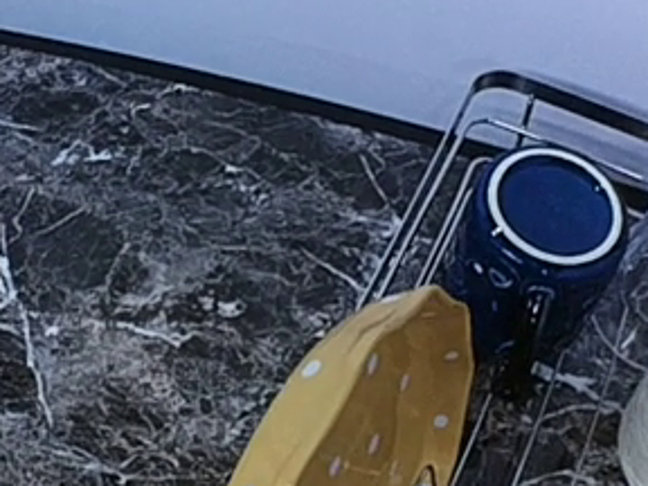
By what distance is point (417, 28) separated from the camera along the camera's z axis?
1.653 ft

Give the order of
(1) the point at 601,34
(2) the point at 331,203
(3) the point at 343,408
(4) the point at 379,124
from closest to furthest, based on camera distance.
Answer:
(3) the point at 343,408 < (1) the point at 601,34 < (2) the point at 331,203 < (4) the point at 379,124

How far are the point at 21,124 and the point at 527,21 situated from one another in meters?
0.371

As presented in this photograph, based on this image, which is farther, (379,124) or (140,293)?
(379,124)

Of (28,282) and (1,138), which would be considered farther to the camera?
(1,138)

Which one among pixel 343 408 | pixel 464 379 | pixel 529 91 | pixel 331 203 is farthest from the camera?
pixel 331 203

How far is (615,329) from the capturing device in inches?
17.92

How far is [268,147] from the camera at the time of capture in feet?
1.760

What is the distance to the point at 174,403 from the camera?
423 mm

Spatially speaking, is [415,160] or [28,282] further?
[415,160]

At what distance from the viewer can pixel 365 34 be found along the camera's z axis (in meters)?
0.523

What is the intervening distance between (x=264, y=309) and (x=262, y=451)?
0.810 feet

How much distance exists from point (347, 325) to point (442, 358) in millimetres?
96

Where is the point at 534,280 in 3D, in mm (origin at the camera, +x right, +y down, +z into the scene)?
(99, 17, 355)

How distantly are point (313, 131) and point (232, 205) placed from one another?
87 millimetres

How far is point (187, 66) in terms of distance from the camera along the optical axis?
0.603m

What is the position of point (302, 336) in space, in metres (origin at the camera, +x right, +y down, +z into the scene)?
(-0.012, 0.055, 0.451)

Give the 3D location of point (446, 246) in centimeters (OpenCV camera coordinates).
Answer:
(7.8, 0.2, 48.9)

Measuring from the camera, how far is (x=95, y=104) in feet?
1.830

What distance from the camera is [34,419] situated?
412 millimetres

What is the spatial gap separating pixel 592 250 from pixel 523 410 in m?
0.116

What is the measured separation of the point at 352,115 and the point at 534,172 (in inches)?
8.08

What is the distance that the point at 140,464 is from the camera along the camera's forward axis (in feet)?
1.313
